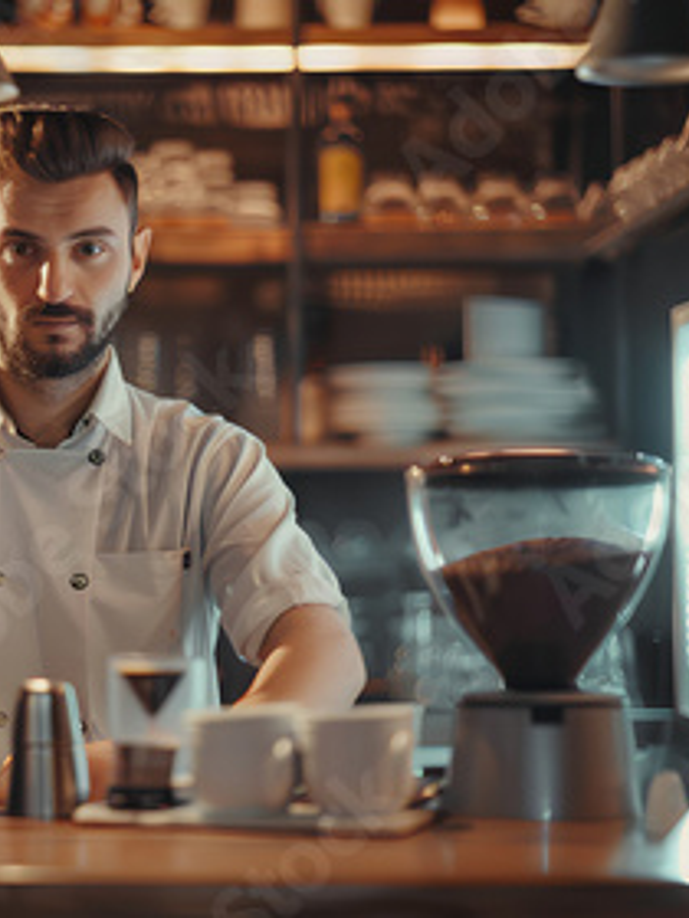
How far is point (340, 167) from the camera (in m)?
3.90
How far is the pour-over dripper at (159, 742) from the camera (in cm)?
156.6
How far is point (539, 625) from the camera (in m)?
1.64
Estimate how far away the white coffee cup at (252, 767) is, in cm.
152.0
